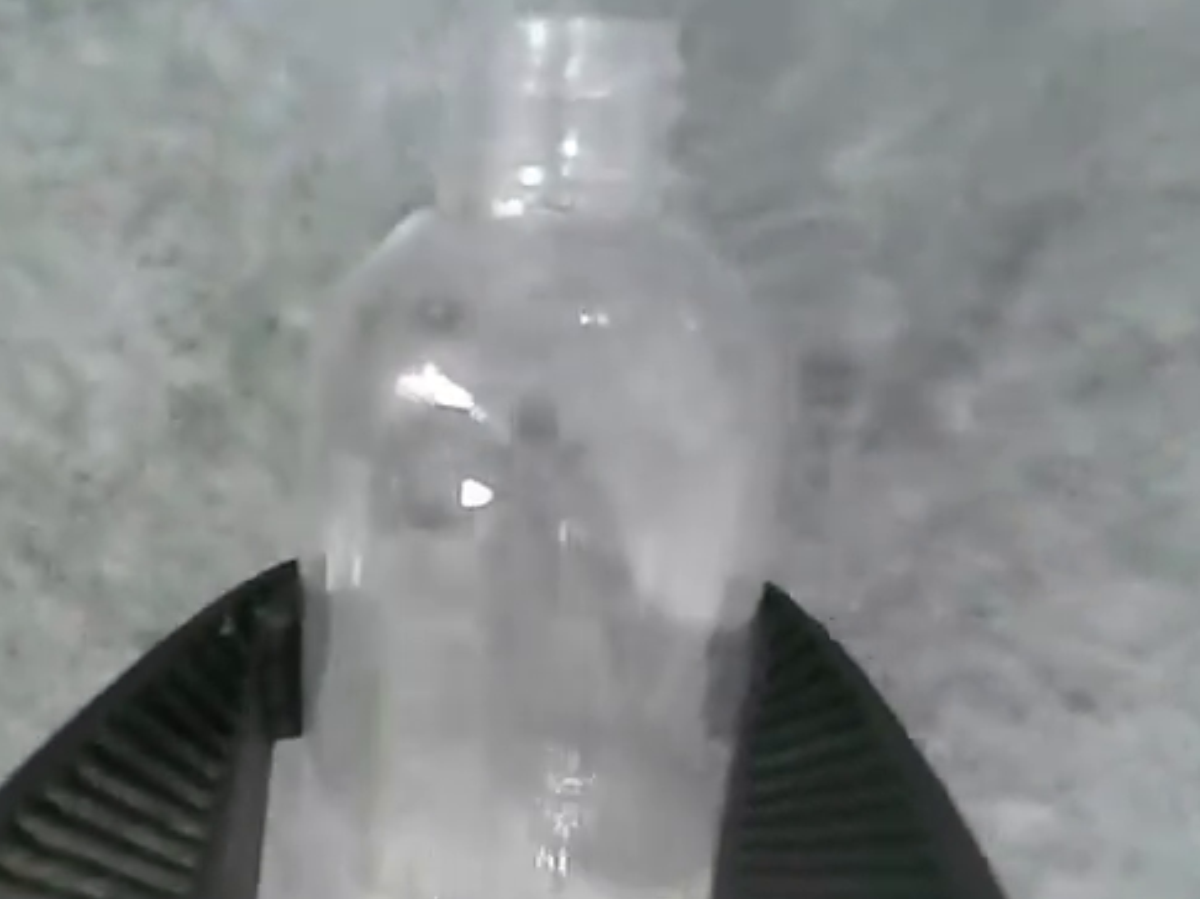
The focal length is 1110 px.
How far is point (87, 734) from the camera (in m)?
0.10
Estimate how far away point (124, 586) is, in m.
0.14
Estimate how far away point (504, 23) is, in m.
0.11
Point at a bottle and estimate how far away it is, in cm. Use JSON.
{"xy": [546, 421], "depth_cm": 12.1}
